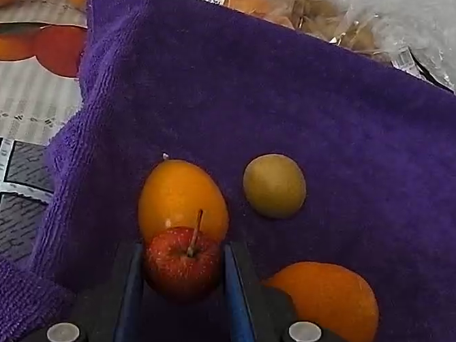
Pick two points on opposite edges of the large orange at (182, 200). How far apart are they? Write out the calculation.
Real size ≈ 3.0 cm
Edge pixels: (138, 202), (224, 200)
Size in the image = √((224 - 138)² + (202 - 200)²) = 86 px
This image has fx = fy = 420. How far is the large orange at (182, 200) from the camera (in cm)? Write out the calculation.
Distance from the camera = focal length × real size / size in the image = 420 × 3.0 / 86 = 14.7 cm
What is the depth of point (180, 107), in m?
0.201
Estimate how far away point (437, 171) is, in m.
0.241
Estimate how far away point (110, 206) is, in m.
0.137
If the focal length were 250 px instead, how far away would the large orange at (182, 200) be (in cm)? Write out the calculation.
Distance from the camera = focal length × real size / size in the image = 250 × 3.0 / 86 = 8.7 cm
